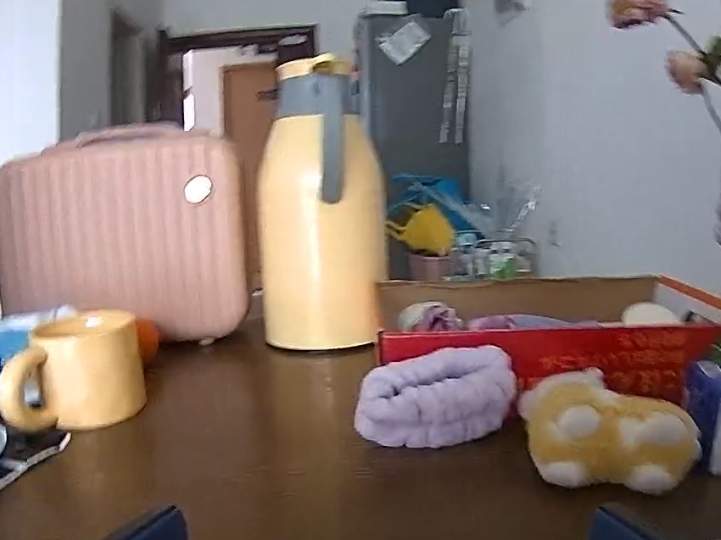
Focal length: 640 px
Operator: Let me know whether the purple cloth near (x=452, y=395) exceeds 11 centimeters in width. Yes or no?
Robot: no
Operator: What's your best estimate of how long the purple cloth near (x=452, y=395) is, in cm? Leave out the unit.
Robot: 11.0
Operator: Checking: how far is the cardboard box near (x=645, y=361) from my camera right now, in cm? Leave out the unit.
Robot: 46.1
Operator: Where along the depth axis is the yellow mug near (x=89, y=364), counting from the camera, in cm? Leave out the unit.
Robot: 46.3
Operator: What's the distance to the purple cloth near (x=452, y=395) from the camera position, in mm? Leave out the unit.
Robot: 401
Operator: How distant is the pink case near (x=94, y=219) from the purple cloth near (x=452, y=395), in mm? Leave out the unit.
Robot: 464
